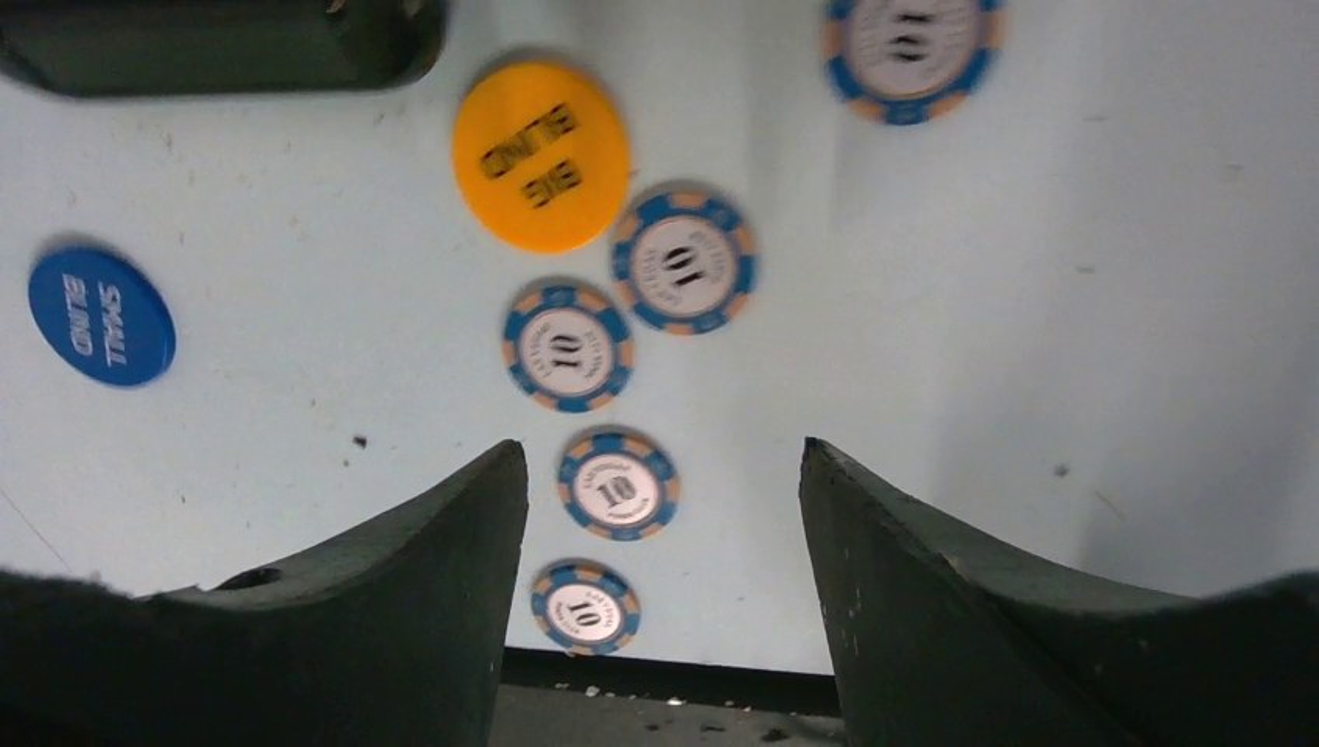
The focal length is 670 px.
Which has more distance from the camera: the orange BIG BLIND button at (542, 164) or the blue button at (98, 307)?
blue button
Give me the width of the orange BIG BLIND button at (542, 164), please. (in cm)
4.8
